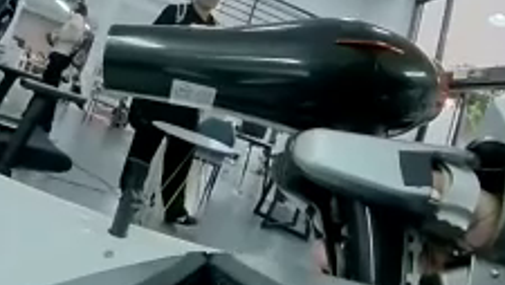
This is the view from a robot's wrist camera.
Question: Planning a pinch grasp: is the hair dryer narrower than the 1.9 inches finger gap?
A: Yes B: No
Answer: B

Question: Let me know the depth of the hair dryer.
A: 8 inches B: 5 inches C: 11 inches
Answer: A

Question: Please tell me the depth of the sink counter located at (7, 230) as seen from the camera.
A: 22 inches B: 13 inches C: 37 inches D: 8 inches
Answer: A

